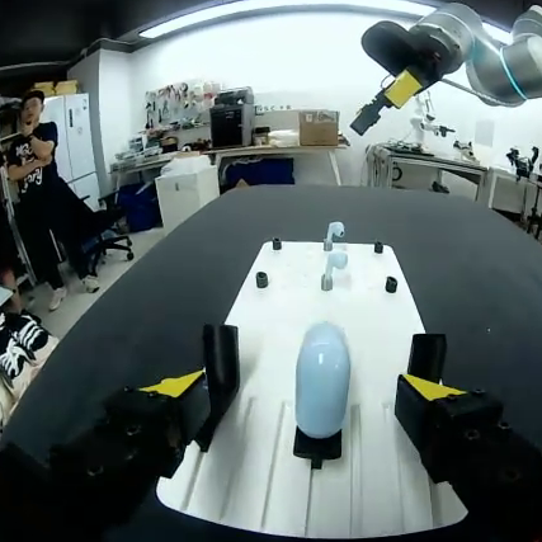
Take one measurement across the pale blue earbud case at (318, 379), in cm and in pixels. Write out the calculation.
Actual size ≈ 2.1 cm
Edge pixels: (296, 378), (348, 382)
Size in pixels = √((348 − 296)² + (382 − 378)²) = 52 px
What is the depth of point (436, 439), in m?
0.061
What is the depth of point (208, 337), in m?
0.144
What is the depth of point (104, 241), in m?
1.965
